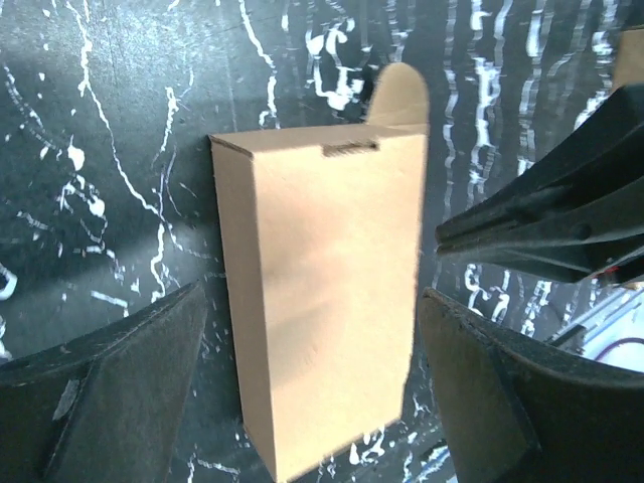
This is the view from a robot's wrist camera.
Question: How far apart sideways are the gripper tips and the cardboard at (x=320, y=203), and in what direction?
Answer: Right: 0.004 m.

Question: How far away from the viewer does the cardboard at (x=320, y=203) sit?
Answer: 0.168 m.

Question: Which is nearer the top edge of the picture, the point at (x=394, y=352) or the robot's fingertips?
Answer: The robot's fingertips.

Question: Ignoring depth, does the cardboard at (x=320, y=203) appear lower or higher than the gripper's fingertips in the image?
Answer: Higher.

